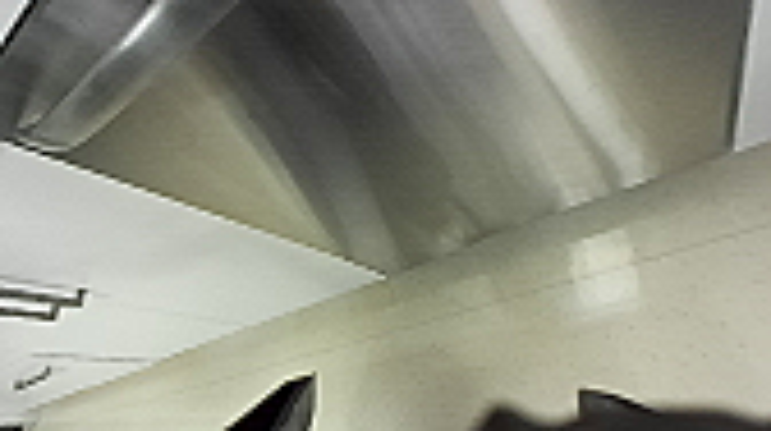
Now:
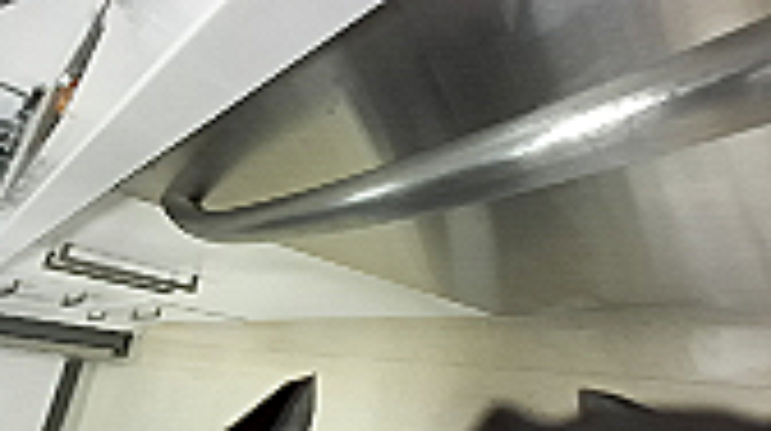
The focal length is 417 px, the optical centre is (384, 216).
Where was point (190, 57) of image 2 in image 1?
out of view
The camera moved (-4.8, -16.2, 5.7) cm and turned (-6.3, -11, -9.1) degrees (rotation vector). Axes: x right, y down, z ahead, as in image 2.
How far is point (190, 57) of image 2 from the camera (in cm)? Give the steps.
In image 1: out of view, so can't triangulate
Depth ≈ 17.7 cm
